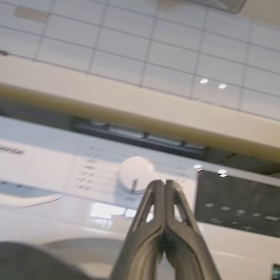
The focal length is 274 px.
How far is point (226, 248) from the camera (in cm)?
38.4
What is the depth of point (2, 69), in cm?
37.7
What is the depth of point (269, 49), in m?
0.92
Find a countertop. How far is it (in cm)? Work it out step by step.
Position in the image: (143, 109)
Endpoints: (160, 134), (169, 95)
Size in the image = √((169 − 160)² + (134 − 95)²) = 40 px
Real size ≈ 5.8 cm
Distance = focal length × real size ÷ size in the image = 274 × 5.8 ÷ 40 = 39.7 cm
